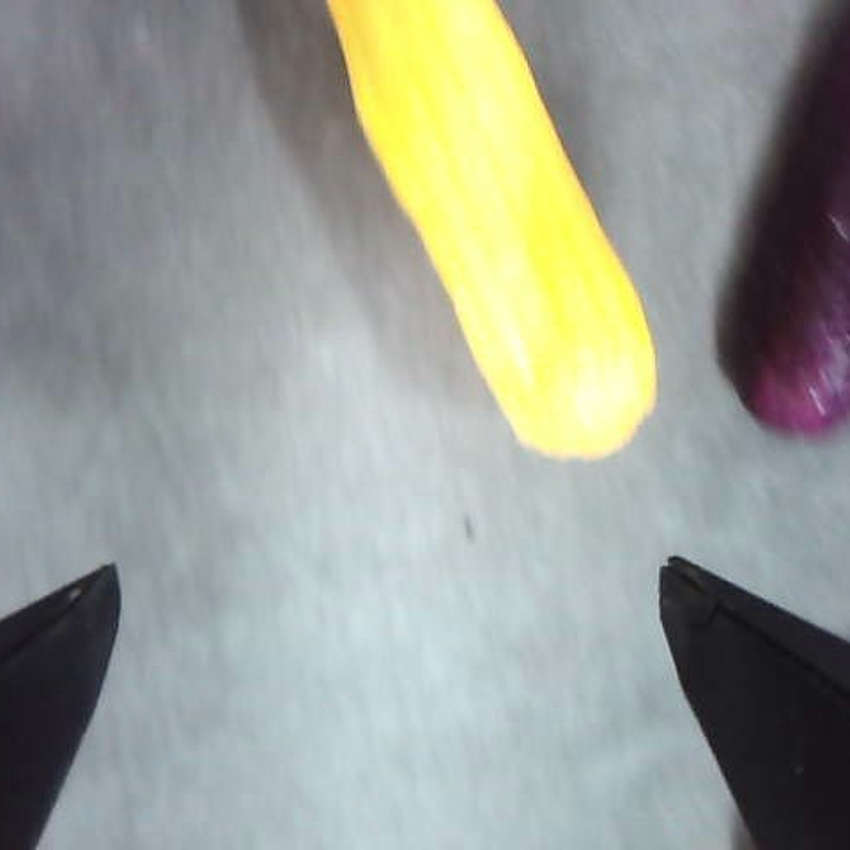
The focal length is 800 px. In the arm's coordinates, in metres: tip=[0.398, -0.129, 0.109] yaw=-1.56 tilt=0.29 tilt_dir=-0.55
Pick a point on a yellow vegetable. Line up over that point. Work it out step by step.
Yellow vegetable: at (502, 229)
Going straight down, the gripper lands at: (338, 483)
Gap right in the image ≈ 0.036 m
Gap up in the image ≈ 0.067 m
Image right, in the arm's axes = (cos(yaw), sin(yaw)) = (cos(-1.56), sin(-1.56)) = (0.011, -1.000)
Image up, in the arm's axes = (-sin(yaw), cos(yaw)) = (1.000, 0.011)
Move = gap right * image right + gap up * image up = 0.036 * (0.011, -1.000) + 0.067 * (1.000, 0.011) = (0.067, -0.035) m
New position = tip + move = (0.398, -0.129) + (0.067, -0.035) = (0.465, -0.164) m
Length of the move = sqrt(0.067^2 + (-0.035)^2) = 0.076 m
Lined up before moving (within 0.02 m)? 0.076 >= 0.02, so no
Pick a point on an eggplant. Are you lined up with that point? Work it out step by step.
Eggplant: at (849, 266)
Going straight down, the gripper lands at: (338, 483)
Gap right in the image ≈ 0.131 m
Gap up in the image ≈ 0.059 m
Image right, in the arm's axes = (cos(yaw), sin(yaw)) = (cos(-1.56), sin(-1.56)) = (0.011, -1.000)
Image up, in the arm's axes = (-sin(yaw), cos(yaw)) = (1.000, 0.011)
Move = gap right * image right + gap up * image up = 0.131 * (0.011, -1.000) + 0.059 * (1.000, 0.011) = (0.060, -0.130) m
New position = tip + move = (0.398, -0.129) + (0.060, -0.130) = (0.458, -0.259) m
Length of the move = sqrt(0.060^2 + (-0.130)^2) = 0.143 m
Lined up (within 0.02 m)? 0.143 >= 0.02, so no
